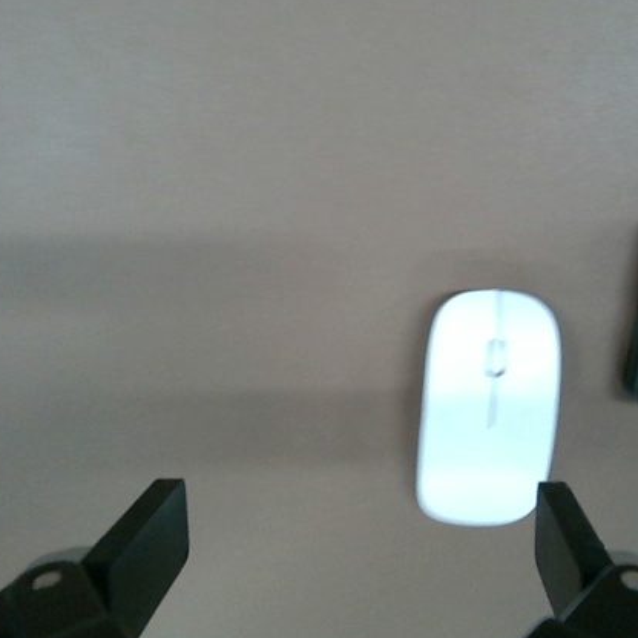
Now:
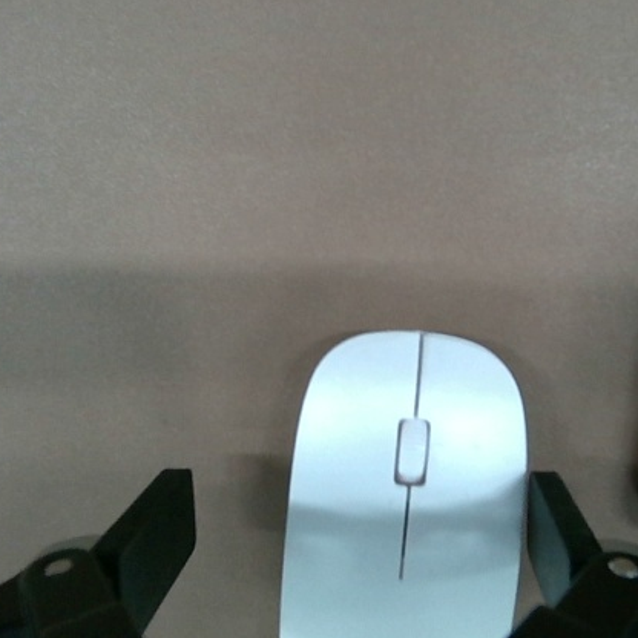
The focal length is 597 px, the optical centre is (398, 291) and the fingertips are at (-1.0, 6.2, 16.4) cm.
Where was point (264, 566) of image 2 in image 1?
[395, 440]
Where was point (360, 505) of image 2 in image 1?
[467, 388]
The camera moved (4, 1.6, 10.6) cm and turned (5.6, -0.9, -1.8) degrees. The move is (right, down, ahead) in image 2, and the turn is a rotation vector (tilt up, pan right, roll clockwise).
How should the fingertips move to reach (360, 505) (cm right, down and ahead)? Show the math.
In image 1: (467, 388)
Lens distortion: small
With the camera's turn undone = (467, 388) rotated by (-5.6, 0.9, 1.8) degrees = (474, 452)
Disparity in x = 474 - 360 = 114 px
Pixels from centre = 474 - 398 = 76 px
Depth = (focal length * move right - pixels from centre * move ahead) / disparity = (597 * 4 - 76 * 10.6) / 114 = (2388 - 805.6) / 114 = 1582.4 / 114 = 13.9 cm
Right of the camera = (x - centre x) * depth / focal length = (360 - 398) * 13.9 / 597 = -0.9 cm
Down from the camera = (y - centre y) * depth / focal length = (505 - 291) * 13.9 / 597 = 5.0 cm
From the fingertips = (right, down, depth) - fingertips = (-0.9, 5.0, 13.9) - (-1.0, 6.2, 16.4) = (0.1, -1.2, -2.5) cm
If I closed now, would that point be between the fingertips? maybe
